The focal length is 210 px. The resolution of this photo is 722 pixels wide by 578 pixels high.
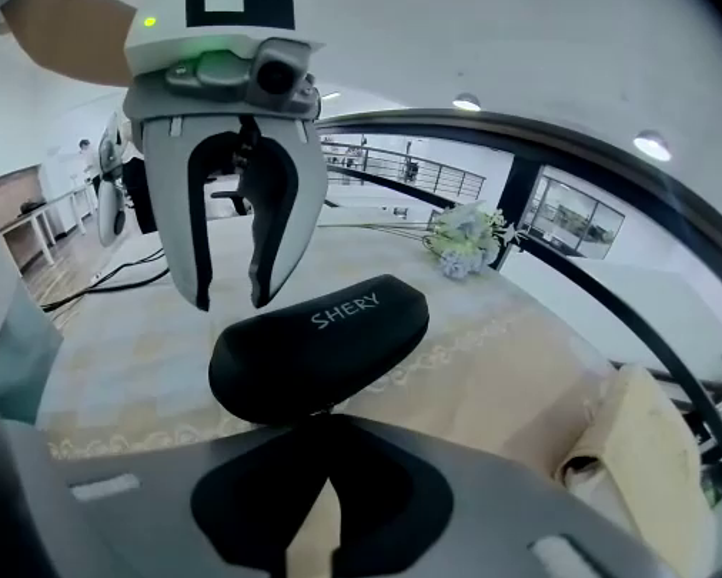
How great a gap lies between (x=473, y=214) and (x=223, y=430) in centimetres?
33.5

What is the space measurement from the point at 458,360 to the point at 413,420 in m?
0.075

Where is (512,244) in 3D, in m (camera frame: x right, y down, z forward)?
(0.334, -0.101, 0.431)

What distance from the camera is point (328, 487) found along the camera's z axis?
0.097 metres

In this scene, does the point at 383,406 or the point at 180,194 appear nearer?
the point at 180,194

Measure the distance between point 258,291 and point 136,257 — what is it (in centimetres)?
32.3

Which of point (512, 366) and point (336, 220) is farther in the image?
point (336, 220)

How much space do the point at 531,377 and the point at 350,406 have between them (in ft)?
0.575

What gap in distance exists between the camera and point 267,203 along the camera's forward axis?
11.4 cm

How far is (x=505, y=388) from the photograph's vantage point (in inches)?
6.09

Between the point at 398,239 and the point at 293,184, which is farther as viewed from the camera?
the point at 398,239

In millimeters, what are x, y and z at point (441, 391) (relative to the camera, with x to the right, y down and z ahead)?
(61, 75, 146)

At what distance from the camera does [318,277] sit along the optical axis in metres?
0.247

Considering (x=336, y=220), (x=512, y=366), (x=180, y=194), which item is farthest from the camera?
(x=336, y=220)

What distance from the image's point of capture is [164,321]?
5.86 inches

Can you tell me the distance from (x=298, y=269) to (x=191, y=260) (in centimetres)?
18.0

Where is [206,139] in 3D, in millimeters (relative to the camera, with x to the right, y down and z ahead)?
(-70, -73, 76)

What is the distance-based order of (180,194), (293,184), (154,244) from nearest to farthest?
(180,194)
(293,184)
(154,244)

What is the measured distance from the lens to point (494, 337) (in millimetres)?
207

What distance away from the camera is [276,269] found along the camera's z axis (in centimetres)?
10.6

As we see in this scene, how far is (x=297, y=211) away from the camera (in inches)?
4.33

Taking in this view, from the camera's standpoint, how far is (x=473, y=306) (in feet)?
0.816

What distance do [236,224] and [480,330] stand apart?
0.425 meters
